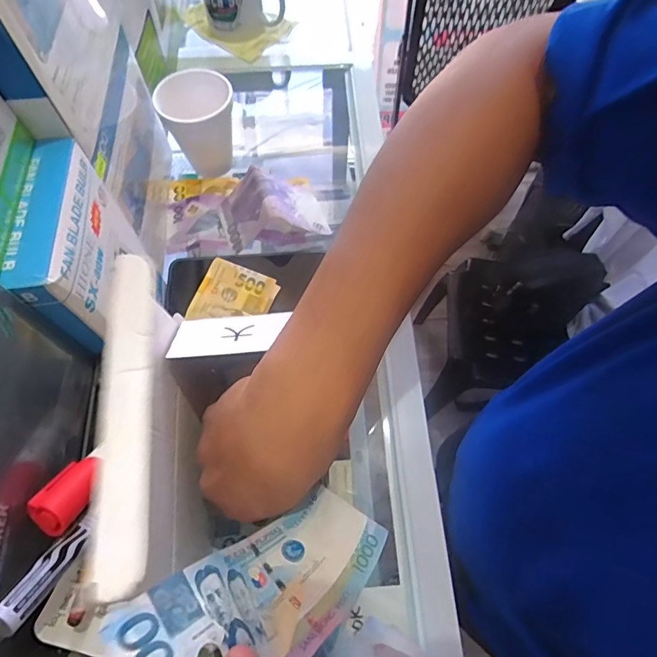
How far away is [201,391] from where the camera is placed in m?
0.30

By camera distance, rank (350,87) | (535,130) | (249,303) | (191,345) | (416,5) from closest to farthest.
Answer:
1. (535,130)
2. (191,345)
3. (249,303)
4. (350,87)
5. (416,5)

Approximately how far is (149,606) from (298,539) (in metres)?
0.10

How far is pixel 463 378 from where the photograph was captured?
44.33 inches

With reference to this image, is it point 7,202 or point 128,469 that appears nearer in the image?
point 128,469

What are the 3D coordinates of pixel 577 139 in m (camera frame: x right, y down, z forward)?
(0.132, -0.100, 0.234)

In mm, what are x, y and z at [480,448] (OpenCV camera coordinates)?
(148, 117, 432)

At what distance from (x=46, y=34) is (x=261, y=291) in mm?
225

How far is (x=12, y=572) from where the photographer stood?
22.3cm

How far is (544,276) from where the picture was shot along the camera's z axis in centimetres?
95.3

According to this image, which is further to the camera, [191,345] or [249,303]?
[249,303]

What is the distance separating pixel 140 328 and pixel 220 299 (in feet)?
0.60

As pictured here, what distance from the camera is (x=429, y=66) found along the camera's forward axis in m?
1.43

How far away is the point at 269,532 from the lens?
263 millimetres

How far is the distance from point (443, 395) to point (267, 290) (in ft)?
2.83

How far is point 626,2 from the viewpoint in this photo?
0.22m

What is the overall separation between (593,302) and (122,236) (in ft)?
3.49

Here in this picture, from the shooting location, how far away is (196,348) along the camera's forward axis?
29.3 centimetres

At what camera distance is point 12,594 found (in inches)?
8.19

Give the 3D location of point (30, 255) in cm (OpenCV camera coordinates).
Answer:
(-16.8, -4.1, 24.9)

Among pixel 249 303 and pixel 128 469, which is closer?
pixel 128 469

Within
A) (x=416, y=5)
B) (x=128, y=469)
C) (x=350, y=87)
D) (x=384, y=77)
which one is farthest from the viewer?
(x=384, y=77)

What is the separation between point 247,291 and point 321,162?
1.714ft
